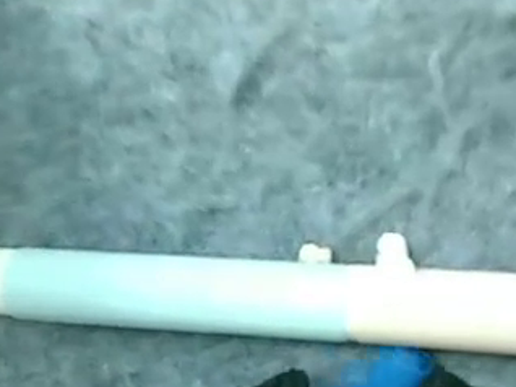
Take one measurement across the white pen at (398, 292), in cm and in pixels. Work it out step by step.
Real size ≈ 1.6 cm
Edge pixels: (395, 343), (402, 239)
Apparent size = sqrt((402 - 395)^2 + (343 - 239)^2) = 104 px
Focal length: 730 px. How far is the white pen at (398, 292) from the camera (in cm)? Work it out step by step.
Depth = focal length * real size / apparent size = 730 * 1.6 / 104 = 11.2 cm
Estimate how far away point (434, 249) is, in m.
0.117
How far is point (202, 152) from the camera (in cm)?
12.0
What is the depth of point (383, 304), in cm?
11.2
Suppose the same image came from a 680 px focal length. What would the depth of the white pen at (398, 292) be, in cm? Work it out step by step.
Depth = focal length * real size / apparent size = 680 * 1.6 / 104 = 10.5 cm
